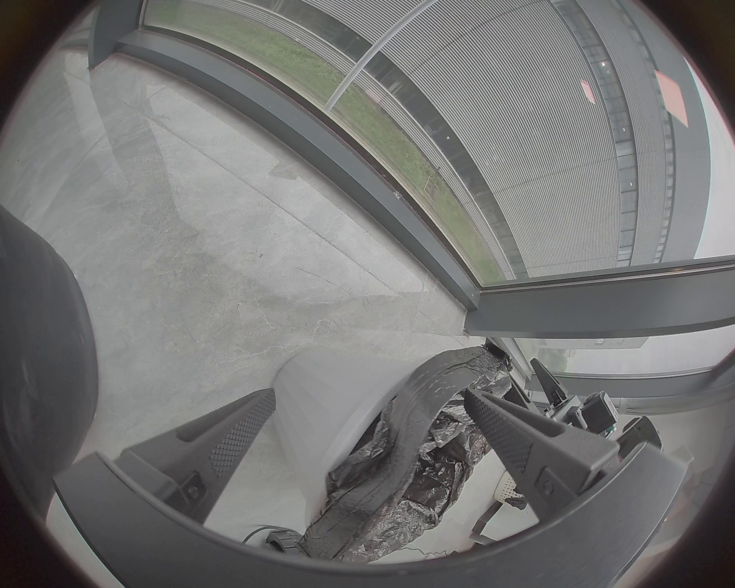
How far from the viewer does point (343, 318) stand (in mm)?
381

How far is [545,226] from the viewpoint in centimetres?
35.9

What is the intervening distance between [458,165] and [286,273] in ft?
1.30

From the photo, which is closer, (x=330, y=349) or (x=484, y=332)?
(x=330, y=349)

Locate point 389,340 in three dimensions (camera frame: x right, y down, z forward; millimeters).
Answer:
(50, 103, 449)

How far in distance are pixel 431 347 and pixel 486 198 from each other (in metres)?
0.41

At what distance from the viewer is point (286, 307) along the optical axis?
0.32 m

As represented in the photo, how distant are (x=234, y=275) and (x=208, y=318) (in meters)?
0.07

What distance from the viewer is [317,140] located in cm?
31.7

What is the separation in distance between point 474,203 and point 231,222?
0.50 m

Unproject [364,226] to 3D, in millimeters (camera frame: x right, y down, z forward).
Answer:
(-8, -153, 428)

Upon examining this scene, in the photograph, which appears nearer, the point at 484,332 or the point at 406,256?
the point at 406,256

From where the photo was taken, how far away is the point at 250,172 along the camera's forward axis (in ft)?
0.93

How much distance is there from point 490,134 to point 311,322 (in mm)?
471

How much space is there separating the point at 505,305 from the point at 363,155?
61.1cm

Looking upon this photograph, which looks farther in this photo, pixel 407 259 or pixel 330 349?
pixel 407 259

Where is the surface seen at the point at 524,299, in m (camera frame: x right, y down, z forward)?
(0.502, 0.015, 0.537)

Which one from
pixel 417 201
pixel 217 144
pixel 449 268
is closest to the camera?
pixel 217 144

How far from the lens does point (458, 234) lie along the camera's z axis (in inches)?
20.14

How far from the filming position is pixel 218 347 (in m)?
0.25

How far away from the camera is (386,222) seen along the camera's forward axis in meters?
0.45

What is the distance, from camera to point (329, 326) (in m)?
0.36

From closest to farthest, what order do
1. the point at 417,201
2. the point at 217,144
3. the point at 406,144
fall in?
the point at 217,144 → the point at 406,144 → the point at 417,201
